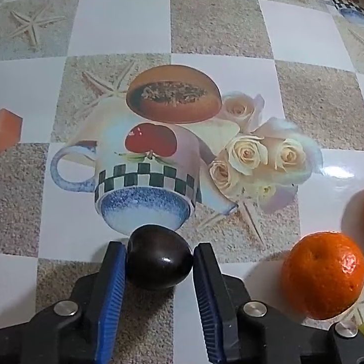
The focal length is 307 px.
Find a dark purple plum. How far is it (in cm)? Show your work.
Position in the image: (159, 258)
Endpoints: (159, 225), (159, 290)
Size in pixels = 290 - 225 = 65 px
Real size ≈ 2.7 cm
Distance from the camera = focal length × real size / size in pixels = 307 × 2.7 / 65 = 12.8 cm
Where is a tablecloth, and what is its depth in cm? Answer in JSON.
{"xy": [120, 28], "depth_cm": 18.8}
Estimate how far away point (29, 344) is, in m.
0.061
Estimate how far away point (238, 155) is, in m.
0.158
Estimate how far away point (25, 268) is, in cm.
13.8
